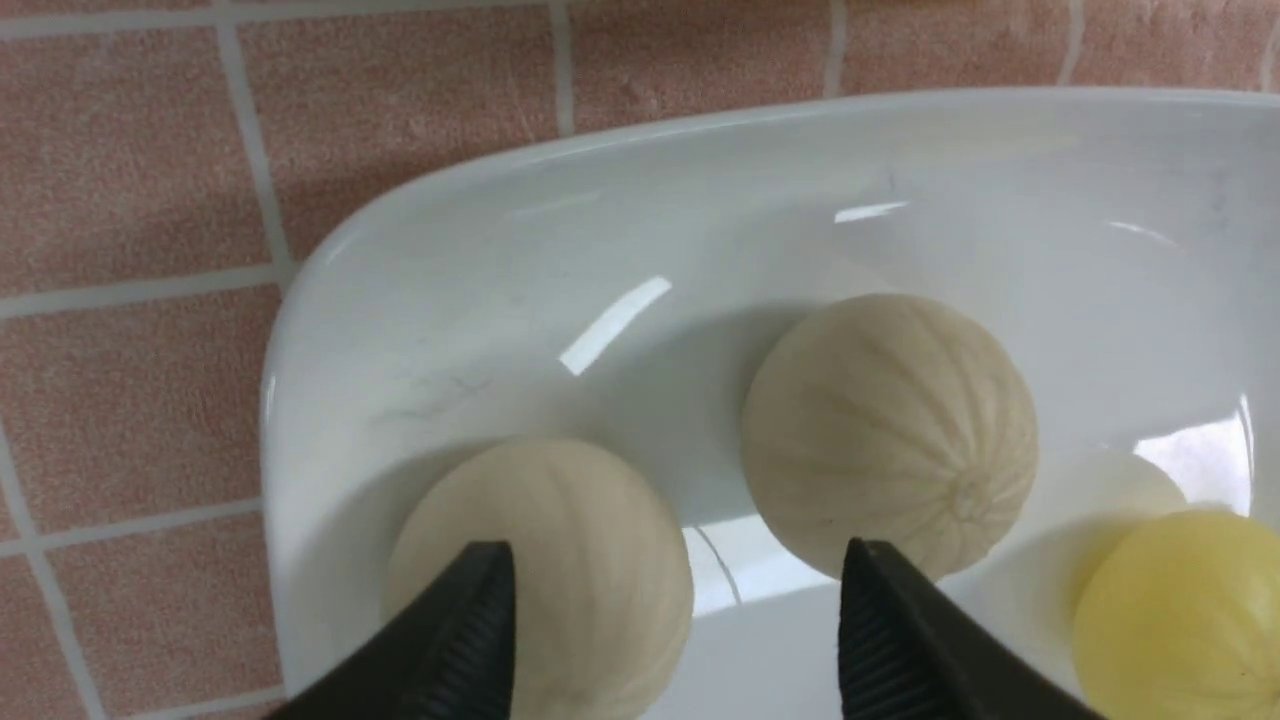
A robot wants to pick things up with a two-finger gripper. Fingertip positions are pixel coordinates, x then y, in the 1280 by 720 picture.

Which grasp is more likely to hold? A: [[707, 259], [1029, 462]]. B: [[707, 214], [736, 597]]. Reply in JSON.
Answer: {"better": "A", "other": "slips"}

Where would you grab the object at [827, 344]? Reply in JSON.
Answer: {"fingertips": [[629, 382], [1053, 447]]}

